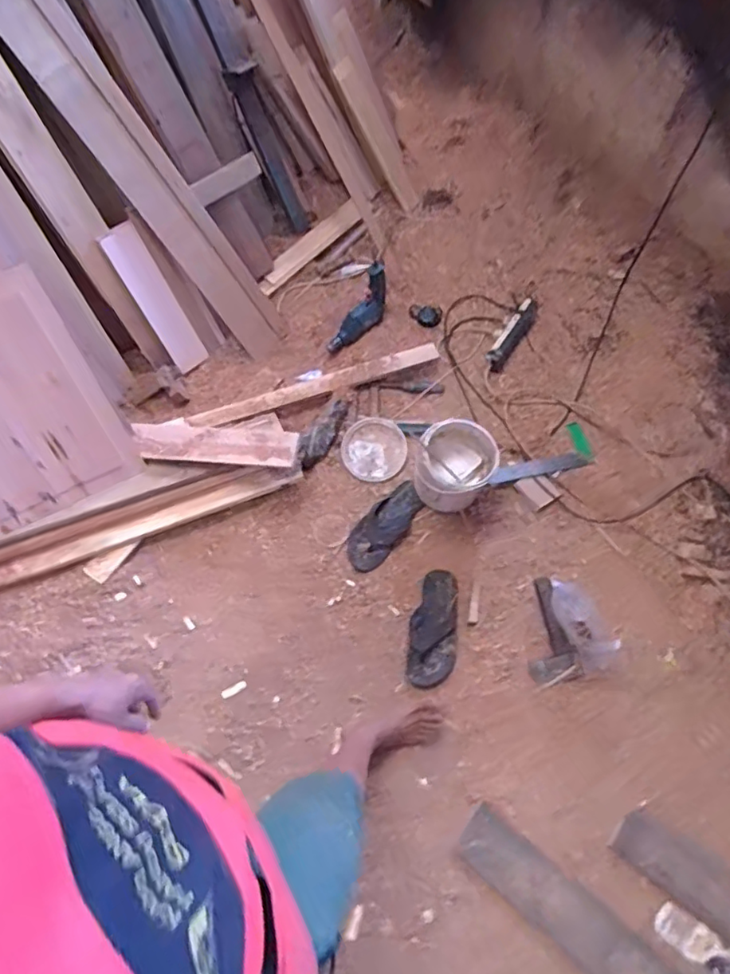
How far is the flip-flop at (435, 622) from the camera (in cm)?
140.5
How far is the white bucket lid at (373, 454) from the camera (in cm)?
161.0
